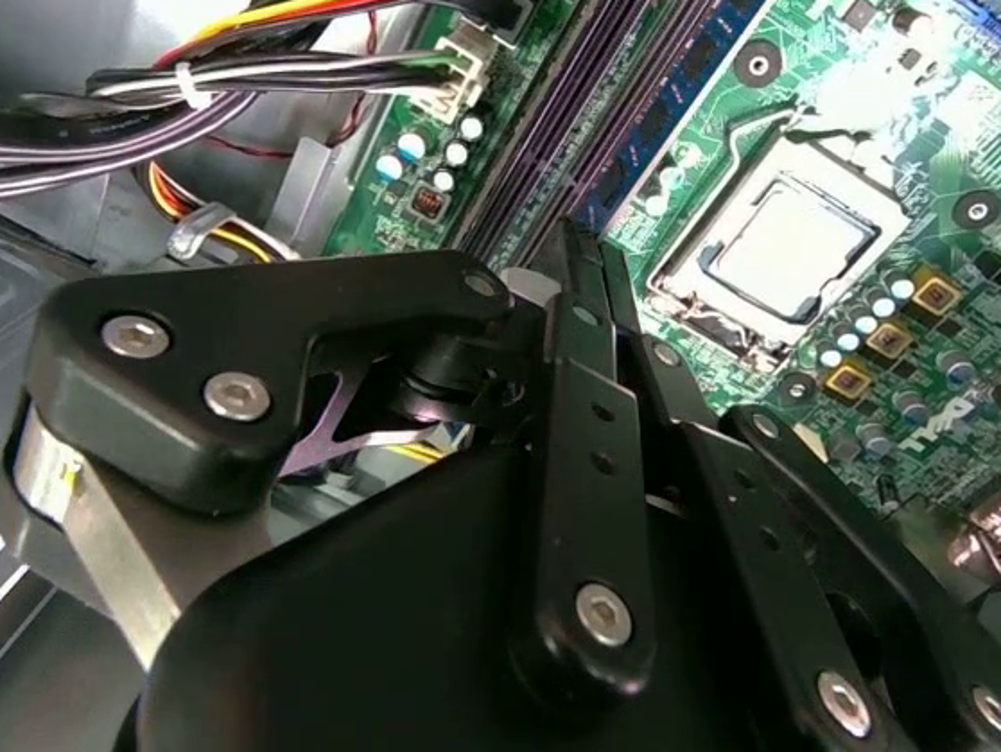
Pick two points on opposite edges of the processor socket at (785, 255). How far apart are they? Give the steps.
Actual size ≈ 4.9 cm
Opposite edges: (718, 188), (834, 304)
Size in pixels = √((834 - 718)² + (304 - 188)²) = 164 px
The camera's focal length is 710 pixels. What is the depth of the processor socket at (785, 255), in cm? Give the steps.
Depth = focal length · actual size / size in pixels = 710 · 4.9 / 164 = 21.2 cm
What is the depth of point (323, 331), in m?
0.087
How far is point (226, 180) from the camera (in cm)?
23.8
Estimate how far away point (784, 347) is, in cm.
22.2
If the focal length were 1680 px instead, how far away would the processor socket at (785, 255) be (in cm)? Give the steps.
Depth = focal length · actual size / size in pixels = 1680 · 4.9 / 164 = 50.2 cm
